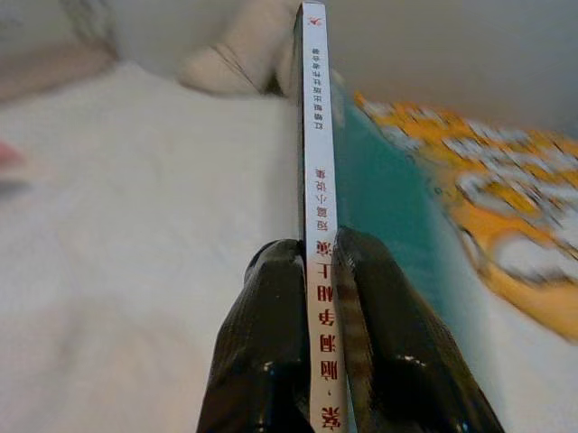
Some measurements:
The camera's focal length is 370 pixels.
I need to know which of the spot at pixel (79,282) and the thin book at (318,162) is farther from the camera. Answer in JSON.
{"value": "spot at pixel (79,282)"}
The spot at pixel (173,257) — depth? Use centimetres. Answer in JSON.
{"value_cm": 38.6}
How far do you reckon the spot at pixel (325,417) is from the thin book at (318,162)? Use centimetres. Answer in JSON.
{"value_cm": 6.5}
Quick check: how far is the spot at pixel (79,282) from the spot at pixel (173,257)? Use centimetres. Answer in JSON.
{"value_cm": 8.9}
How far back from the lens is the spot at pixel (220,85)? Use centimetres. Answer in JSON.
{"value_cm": 100.3}
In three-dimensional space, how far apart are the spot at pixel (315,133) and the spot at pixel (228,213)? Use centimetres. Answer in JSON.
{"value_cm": 38.1}
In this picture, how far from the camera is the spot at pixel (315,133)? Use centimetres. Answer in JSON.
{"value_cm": 11.1}
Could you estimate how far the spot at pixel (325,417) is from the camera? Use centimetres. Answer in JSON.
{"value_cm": 8.0}
